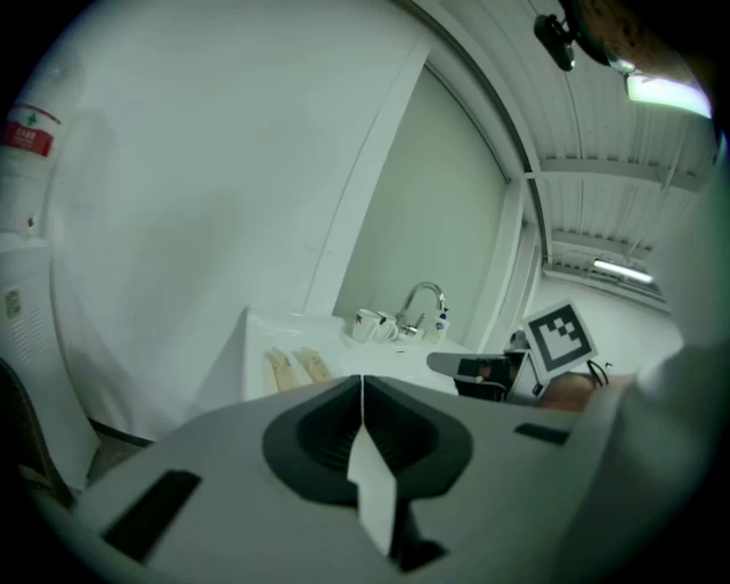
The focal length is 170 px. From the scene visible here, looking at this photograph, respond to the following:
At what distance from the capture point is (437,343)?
792 millimetres

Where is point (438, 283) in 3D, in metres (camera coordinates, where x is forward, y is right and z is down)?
(1.067, 0.483, -0.056)

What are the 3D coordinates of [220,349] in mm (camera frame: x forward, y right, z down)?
(401, -416, 167)

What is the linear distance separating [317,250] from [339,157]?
0.29 metres

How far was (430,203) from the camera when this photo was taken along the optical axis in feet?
2.85

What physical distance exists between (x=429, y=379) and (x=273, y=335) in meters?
0.65

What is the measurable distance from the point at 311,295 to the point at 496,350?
8.702 ft

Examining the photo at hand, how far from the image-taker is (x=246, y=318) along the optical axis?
1.256ft

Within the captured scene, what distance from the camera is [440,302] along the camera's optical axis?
0.54 meters

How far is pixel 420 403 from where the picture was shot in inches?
2.71

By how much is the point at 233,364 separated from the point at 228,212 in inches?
16.93

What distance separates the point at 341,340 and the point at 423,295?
2.184 ft

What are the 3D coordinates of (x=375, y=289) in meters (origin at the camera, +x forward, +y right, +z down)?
(0.810, 0.055, -0.013)

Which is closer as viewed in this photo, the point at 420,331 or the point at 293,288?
the point at 293,288

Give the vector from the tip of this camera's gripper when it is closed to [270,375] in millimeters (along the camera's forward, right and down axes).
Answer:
(152, -171, 93)

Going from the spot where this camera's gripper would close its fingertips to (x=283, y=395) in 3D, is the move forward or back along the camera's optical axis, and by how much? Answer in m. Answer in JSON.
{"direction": "back", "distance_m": 0.034}

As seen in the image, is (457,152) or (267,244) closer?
(267,244)

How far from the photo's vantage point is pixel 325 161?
42.1cm

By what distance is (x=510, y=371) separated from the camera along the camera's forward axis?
0.452ft

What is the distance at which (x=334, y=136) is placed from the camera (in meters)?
0.41

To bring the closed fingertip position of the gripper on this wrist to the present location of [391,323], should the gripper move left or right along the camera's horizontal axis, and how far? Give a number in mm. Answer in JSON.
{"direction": "right", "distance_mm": 85}

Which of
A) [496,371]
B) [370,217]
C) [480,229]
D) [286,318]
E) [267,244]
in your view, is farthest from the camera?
[480,229]

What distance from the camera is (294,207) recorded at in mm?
421

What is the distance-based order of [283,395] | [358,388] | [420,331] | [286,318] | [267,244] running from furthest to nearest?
[420,331], [286,318], [267,244], [358,388], [283,395]

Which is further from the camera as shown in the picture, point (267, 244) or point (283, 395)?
point (267, 244)

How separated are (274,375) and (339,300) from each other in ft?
1.56

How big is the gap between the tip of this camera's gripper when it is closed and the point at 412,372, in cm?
65.0
